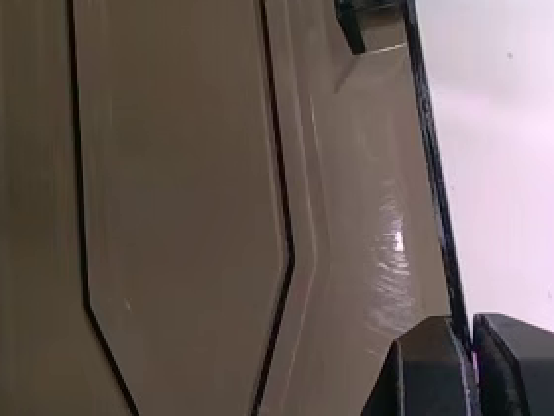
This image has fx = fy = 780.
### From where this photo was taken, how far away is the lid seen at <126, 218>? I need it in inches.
About 5.3 in from the camera.

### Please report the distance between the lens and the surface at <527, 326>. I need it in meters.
0.085 m, roughly.

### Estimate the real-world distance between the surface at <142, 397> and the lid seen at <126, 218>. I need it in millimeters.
They're about 31 mm apart.

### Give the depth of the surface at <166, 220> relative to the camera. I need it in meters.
It's about 0.134 m away.

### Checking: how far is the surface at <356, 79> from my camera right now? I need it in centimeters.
Roughly 13.6 cm from the viewpoint.

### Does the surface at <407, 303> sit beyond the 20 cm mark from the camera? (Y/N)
N

